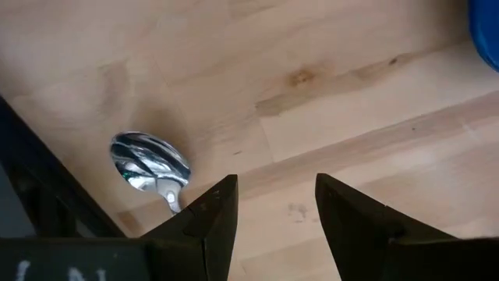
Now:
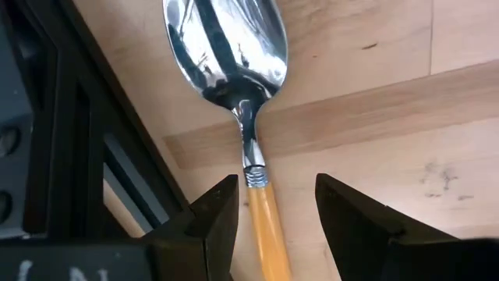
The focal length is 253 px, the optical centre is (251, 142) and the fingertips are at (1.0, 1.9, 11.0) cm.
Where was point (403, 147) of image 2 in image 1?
[271, 199]
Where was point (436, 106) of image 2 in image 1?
[283, 177]
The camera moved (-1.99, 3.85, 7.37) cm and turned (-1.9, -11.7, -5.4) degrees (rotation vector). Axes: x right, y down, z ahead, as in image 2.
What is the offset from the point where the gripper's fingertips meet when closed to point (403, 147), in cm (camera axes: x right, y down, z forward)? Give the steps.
In image 1: (271, 199)
Lens distortion: small
Without the rotation = (271, 199) rotated by (1.9, 11.7, 5.4) degrees = (319, 196)
Shift in x = 319 - 403 = -84 px
Pixels from centre = 319 - 251 = 68 px
Depth = (focal length · move right - pixels from centre · move ahead) / shift = (253 · (-1.99) - 68 · 7.37) / (-84) = (-503.47 - 501.16) / (-84) = -1004.63 / (-84) = 12.0 cm
Right of the camera = (x - centre x) · depth / focal length = (403 - 251) · 12.0 / 253 = 7.2 cm
Down from the camera = (y - centre y) · depth / focal length = (147 - 142) · 12.0 / 253 = 0.2 cm
From the fingertips = (right, down, depth) - fingertips = (7.2, 0.2, 12.0) - (1.0, 1.9, 11.0) = (6.2, -1.7, 1.0) cm
Between the fingers? no
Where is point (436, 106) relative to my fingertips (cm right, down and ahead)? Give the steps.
In image 1: (283, 177)
Lens distortion: small
Without the rotation = (283, 177) rotated by (1.9, 11.7, 5.4) degrees = (334, 175)
Shift in x = 334 - 436 = -102 px
Pixels from centre = 334 - 251 = 83 px
Depth = (focal length · move right - pixels from centre · move ahead) / shift = (253 · (-1.99) - 83 · 7.37) / (-102) = (-503.47 - 611.71) / (-102) = -1115.18 / (-102) = 10.9 cm
Right of the camera ≈ 8.1 cm
Down from the camera ≈ -1.6 cm
From the fingertips = (right, down, depth) - fingertips = (8.1, -1.6, 10.9) - (1.0, 1.9, 11.0) = (7.1, -3.5, -0.1) cm
Between the fingers? no
